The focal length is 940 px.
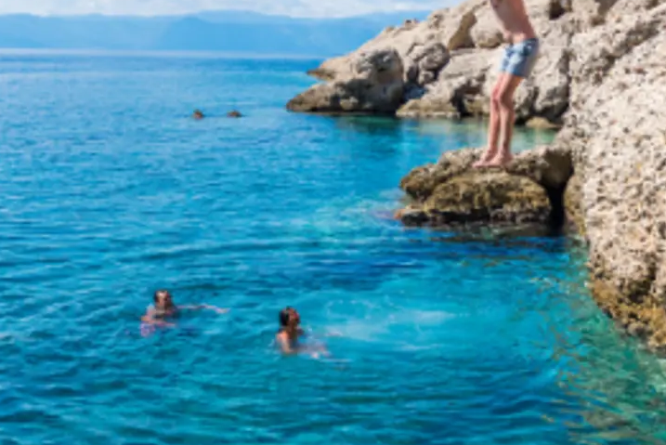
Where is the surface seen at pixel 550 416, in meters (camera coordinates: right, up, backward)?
(2.97, -2.65, -12.81)

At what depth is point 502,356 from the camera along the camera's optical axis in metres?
15.3

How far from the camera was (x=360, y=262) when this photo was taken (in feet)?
70.3

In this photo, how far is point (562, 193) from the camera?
25.6 metres

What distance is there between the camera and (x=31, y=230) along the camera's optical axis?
2458 centimetres

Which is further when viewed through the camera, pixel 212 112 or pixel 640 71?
pixel 212 112

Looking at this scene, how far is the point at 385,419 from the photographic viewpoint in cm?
1290

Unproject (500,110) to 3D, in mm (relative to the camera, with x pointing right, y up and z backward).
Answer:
(2398, 1610, -13436)

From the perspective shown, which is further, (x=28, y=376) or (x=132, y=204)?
(x=132, y=204)

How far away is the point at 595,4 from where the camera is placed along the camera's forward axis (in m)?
44.2

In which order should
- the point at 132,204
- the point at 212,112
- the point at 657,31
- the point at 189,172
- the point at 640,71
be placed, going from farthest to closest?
the point at 212,112 > the point at 189,172 > the point at 132,204 > the point at 657,31 > the point at 640,71

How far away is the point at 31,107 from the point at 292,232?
4941 cm

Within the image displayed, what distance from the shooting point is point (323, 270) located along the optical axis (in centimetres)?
2072

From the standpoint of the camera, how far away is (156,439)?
479 inches

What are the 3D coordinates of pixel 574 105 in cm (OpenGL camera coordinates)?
(565, 274, -2189)

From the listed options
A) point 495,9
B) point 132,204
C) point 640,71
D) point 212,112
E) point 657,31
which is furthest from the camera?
point 212,112

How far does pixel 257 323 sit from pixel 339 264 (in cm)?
453

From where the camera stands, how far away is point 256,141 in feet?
151

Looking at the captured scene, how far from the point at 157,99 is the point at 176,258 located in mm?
59568

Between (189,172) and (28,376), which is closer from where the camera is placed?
(28,376)

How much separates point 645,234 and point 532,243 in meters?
8.80

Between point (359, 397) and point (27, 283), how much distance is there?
8.79 meters

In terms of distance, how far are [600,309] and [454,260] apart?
4989 millimetres
